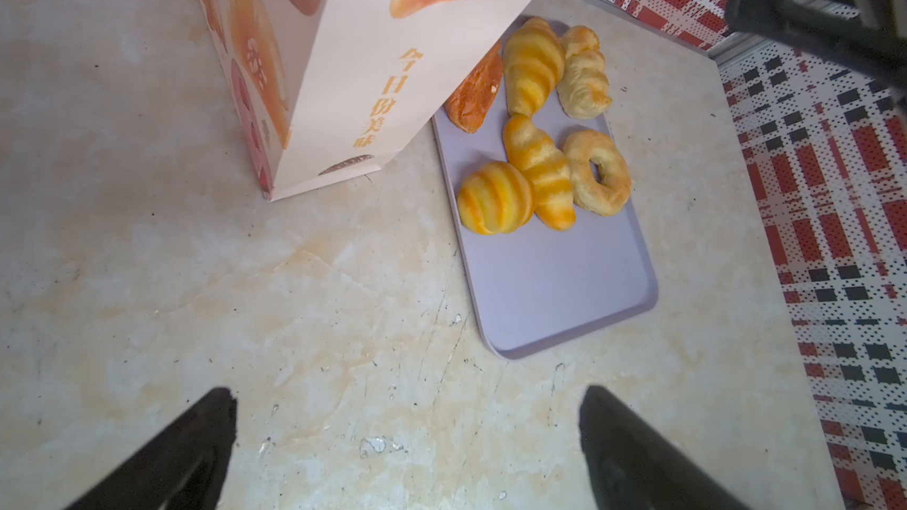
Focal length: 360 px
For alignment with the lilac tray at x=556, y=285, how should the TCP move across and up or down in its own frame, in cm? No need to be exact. right: 17 cm; down: 16 cm
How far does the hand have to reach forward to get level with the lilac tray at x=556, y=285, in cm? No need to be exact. 25 cm
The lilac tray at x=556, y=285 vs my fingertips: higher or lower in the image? higher
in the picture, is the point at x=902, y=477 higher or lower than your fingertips lower
